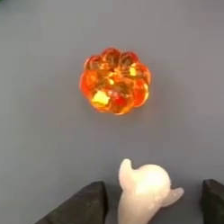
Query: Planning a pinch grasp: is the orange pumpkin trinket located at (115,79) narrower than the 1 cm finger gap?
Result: No.
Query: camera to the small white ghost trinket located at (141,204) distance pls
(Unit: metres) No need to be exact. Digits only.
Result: 0.10
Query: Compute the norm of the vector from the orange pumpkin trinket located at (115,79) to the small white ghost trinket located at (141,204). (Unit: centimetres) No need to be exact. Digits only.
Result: 4
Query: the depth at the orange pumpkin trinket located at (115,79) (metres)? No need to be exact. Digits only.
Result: 0.09
